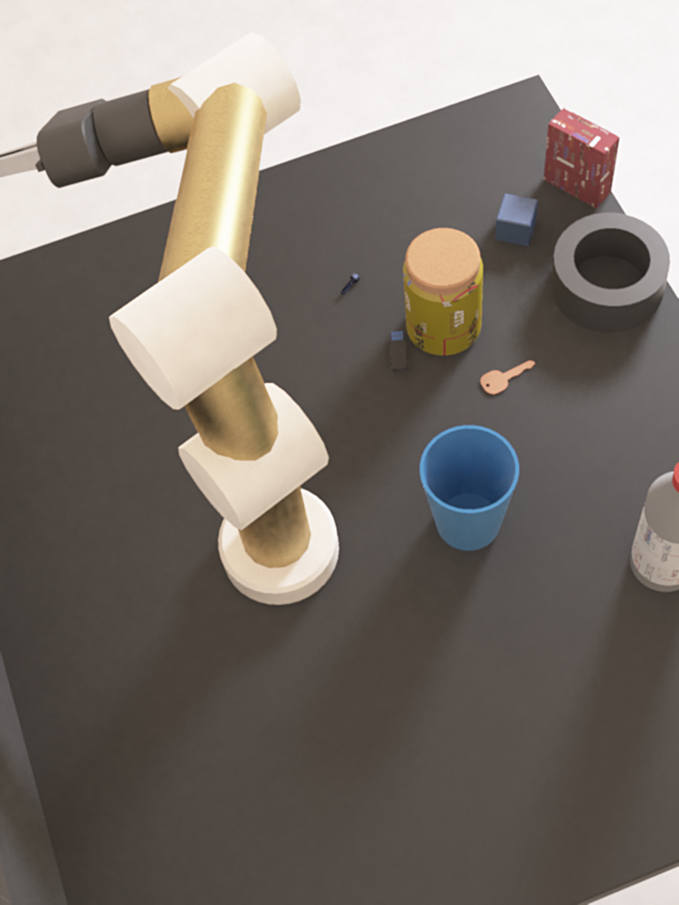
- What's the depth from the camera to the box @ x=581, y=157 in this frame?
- 1.37 m
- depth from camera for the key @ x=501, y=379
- 1.32 m
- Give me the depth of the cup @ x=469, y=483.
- 1.25 m
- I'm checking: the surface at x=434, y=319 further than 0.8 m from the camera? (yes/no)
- yes
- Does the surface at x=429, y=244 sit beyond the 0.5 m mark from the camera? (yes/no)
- yes
